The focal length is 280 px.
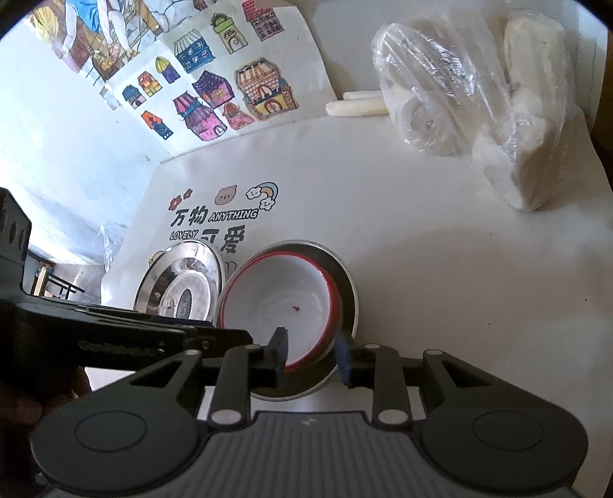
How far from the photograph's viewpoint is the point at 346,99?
0.346 m

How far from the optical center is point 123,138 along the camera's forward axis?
486 mm

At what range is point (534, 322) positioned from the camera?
16.9 cm

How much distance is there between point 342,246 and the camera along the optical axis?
0.275m

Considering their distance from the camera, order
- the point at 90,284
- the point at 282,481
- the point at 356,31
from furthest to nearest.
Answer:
the point at 90,284 > the point at 356,31 > the point at 282,481

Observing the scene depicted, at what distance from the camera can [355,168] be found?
0.311 meters

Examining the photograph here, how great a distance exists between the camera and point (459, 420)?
0.050m

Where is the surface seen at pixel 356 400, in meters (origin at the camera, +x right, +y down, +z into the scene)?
(0.037, 0.109, 0.208)

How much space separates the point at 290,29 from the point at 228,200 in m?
0.252

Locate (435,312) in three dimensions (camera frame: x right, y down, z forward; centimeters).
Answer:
(10.1, 3.8, 21.2)

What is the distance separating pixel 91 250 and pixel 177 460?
6.193 ft

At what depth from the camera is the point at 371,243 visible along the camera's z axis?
26.4 cm

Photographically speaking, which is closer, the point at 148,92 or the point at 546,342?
the point at 546,342

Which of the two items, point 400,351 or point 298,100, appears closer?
point 400,351

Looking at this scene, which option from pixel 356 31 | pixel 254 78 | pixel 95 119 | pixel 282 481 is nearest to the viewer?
pixel 282 481

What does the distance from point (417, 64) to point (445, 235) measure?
15.8cm

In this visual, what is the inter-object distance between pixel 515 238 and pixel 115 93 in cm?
64.1

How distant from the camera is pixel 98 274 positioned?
6.301 ft

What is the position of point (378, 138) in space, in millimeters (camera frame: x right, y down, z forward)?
(84, -154, 317)

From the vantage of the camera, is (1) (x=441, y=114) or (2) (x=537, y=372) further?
(1) (x=441, y=114)

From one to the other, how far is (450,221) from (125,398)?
0.865 feet

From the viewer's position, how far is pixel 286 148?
1.249 feet

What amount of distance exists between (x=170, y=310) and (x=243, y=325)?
16.8cm
